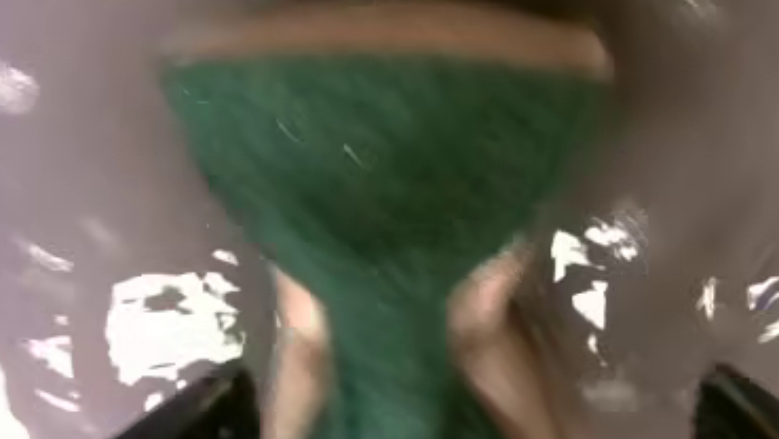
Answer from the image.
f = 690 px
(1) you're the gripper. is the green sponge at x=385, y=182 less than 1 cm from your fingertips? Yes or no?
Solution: No.
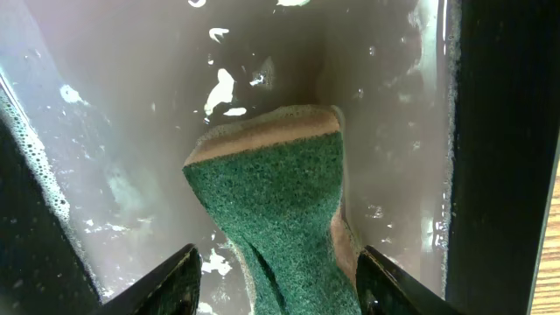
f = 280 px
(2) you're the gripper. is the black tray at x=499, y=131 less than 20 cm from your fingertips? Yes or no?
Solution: Yes.
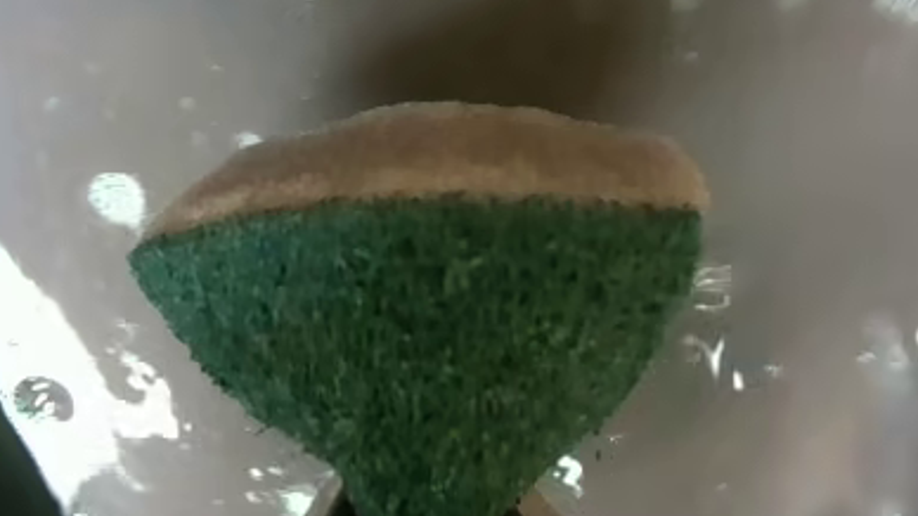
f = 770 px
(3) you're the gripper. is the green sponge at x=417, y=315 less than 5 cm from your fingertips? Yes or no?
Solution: Yes.
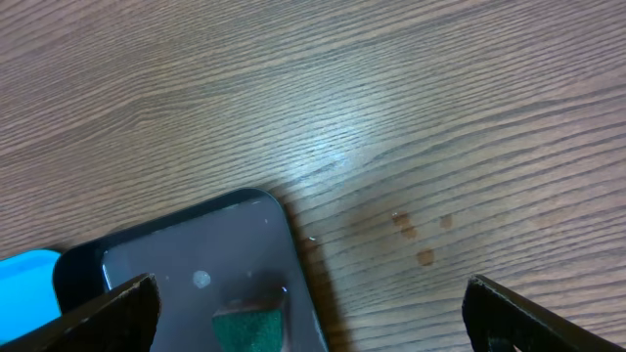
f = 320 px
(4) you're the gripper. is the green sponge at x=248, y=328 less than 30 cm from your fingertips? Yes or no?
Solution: Yes.
